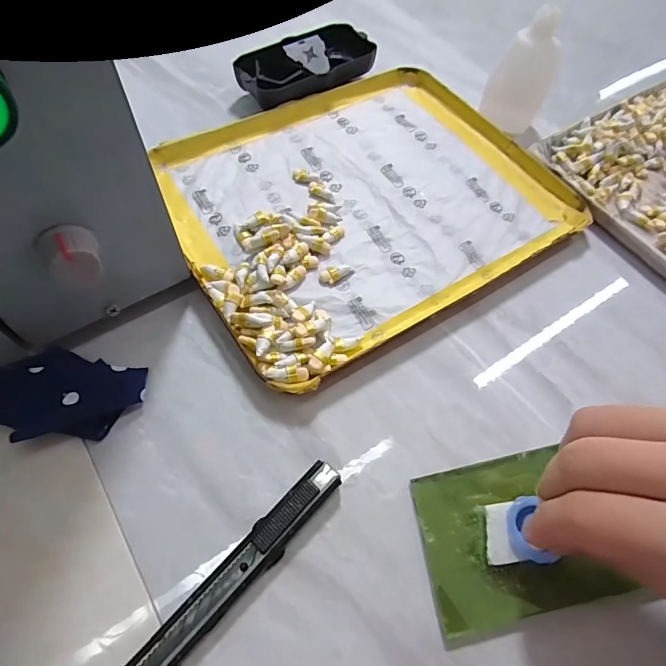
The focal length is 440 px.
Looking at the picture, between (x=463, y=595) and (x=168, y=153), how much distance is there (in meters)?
0.311

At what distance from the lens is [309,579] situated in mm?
193

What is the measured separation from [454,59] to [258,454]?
0.379 metres

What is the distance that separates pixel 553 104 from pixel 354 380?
316 millimetres

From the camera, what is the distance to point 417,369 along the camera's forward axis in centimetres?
24.5

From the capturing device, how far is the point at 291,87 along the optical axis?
1.082 ft

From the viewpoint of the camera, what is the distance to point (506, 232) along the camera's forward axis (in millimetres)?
292

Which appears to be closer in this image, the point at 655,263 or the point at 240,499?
the point at 240,499

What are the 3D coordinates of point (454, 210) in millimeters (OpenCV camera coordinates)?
(82, -83, 300)

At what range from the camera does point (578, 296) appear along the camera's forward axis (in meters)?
0.278

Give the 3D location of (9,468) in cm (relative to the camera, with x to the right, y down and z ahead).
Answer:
(-15.1, 6.3, 20.7)

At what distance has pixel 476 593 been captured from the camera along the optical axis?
19.1 cm

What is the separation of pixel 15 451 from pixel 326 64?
0.332m

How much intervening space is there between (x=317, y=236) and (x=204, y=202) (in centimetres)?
8.2

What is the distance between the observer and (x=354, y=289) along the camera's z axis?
0.877 feet

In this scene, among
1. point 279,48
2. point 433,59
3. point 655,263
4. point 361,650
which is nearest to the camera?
point 361,650

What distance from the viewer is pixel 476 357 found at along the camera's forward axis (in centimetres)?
25.2

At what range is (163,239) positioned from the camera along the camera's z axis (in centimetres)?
22.9

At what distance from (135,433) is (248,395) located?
0.058 meters

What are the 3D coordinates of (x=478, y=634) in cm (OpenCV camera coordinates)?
(6.1, 12.6, 18.6)

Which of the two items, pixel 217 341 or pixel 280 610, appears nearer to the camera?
pixel 280 610

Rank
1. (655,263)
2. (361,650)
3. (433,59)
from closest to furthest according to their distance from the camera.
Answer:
1. (361,650)
2. (655,263)
3. (433,59)

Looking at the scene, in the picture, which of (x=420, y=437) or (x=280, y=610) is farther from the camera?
(x=420, y=437)
